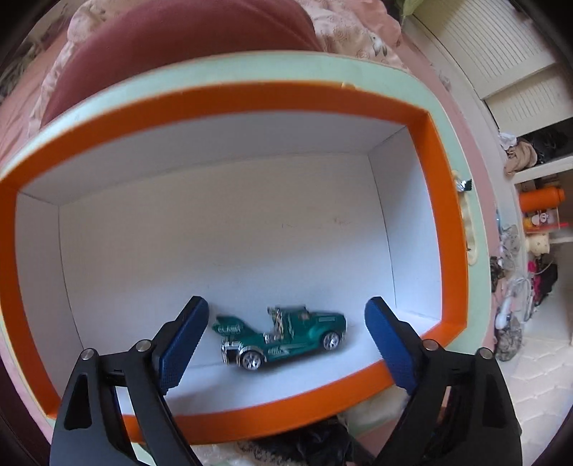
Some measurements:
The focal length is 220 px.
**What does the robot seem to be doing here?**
It seems to be either picking up a small toy vehicle from a box or placing it there.

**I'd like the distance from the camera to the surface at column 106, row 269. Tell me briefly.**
About 0.106 meters from the camera.

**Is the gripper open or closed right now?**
It's open.

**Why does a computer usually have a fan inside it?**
A fan moves air over the hot parts so that they don't overheat.

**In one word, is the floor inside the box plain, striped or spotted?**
Plain

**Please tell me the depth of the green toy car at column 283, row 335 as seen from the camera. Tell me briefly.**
It's about 0.119 meters away.

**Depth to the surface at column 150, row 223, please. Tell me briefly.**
0.118 meters.

